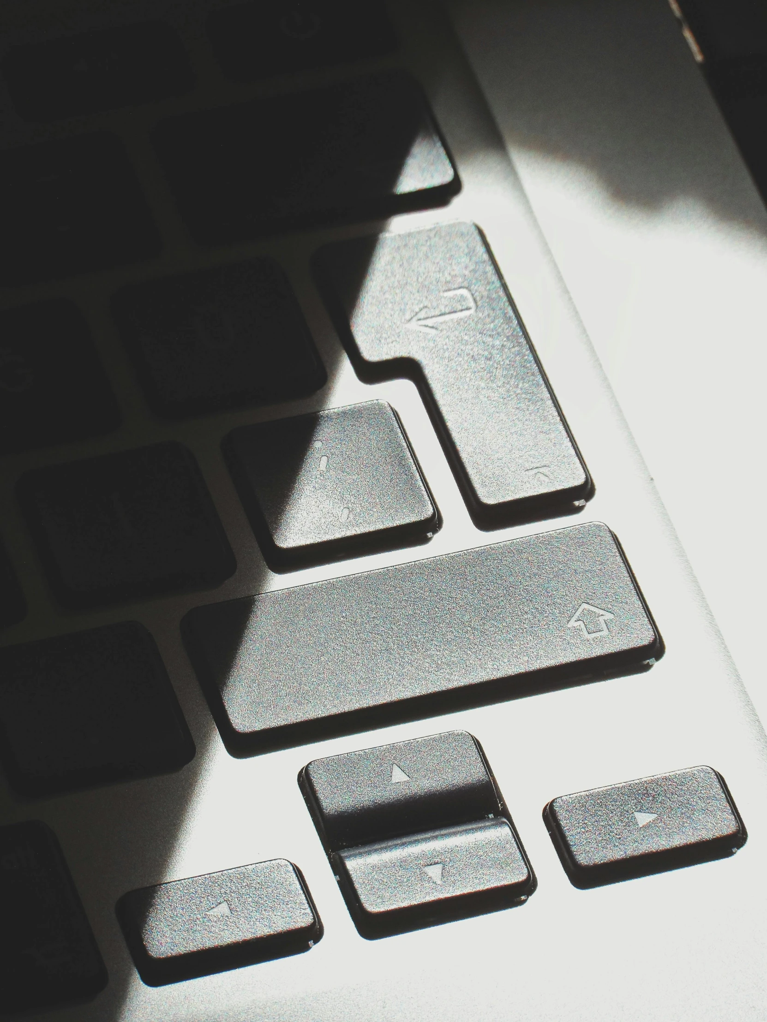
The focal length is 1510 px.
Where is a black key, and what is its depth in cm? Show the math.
Location: (420, 637)
Opposite edges: (200, 678), (637, 592)
Apparent span = sqrt((637 - 200)^2 + (678 - 592)^2) = 445 px
Physical span ≈ 3.8 cm
Distance = focal length * physical span / apparent span = 1510 * 3.8 / 445 = 12.9 cm
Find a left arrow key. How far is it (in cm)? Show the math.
Location: (219, 922)
Opposite edges: (127, 938), (313, 904)
Apparent span = sqrt((313 - 127)^2 + (938 - 904)^2) = 189 px
Physical span ≈ 1.5 cm
Distance = focal length * physical span / apparent span = 1510 * 1.5 / 189 = 12.0 cm
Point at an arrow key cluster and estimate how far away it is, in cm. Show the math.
Location: (416, 833)
Opposite edges: (304, 769), (529, 894)
Apparent span = sqrt((529 - 304)^2 + (894 - 769)^2) = 257 px
Physical span ≈ 2.1 cm
Distance = focal length * physical span / apparent span = 1510 * 2.1 / 257 = 12.3 cm
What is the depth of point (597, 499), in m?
0.13
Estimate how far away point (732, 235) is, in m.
0.14
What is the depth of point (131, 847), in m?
0.12
